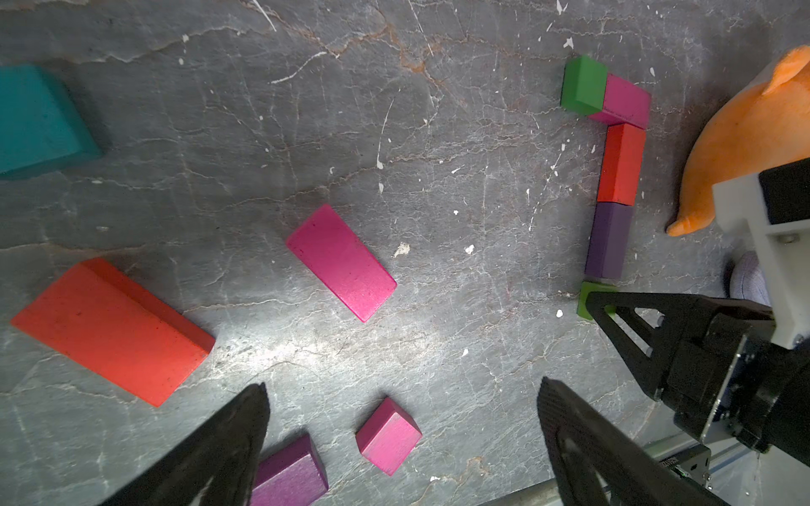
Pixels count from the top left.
**Ignoring left-right and up-down, how far ahead of the fingers along the gripper's axis is the loose building blocks?
A. 4.9 cm
B. 3.5 cm
C. 6.8 cm
D. 2.5 cm**
C

**From the jaws, how far left or right is the loose building blocks?
A. 3.3 cm left
B. 3.3 cm right**
A

